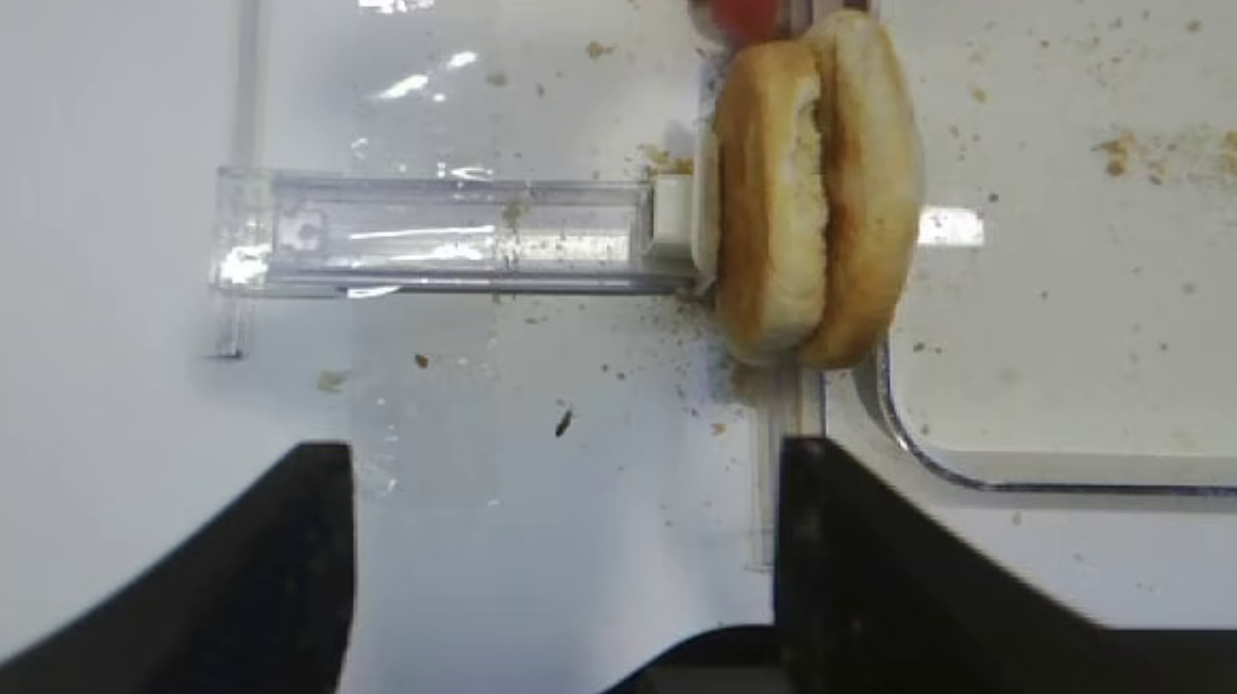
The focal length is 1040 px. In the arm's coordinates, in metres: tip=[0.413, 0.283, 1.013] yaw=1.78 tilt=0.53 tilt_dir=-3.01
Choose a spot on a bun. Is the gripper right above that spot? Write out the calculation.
Bun: at (771, 262)
Where the gripper would land: (529, 465)
Gap right in the image ≈ 0.055 m
Gap up in the image ≈ 0.049 m
Image right, in the arm's axes = (cos(yaw), sin(yaw)) = (cos(1.78), sin(1.78)) = (-0.208, 0.978)
Image up, in the arm's axes = (-sin(yaw), cos(yaw)) = (-0.978, -0.208)
Move = gap right × image right + gap up × image up = 0.055 × (-0.208, 0.978) + 0.049 × (-0.978, -0.208) = (-0.059, 0.044) m
Goal = tip + move = (0.413, 0.283) + (-0.059, 0.044) = (0.354, 0.327) m
Length of the move = √((-0.059)² + 0.044²) = 0.074 m
Lined up (within 0.02 m)? 0.074 ≥ 0.02, so no
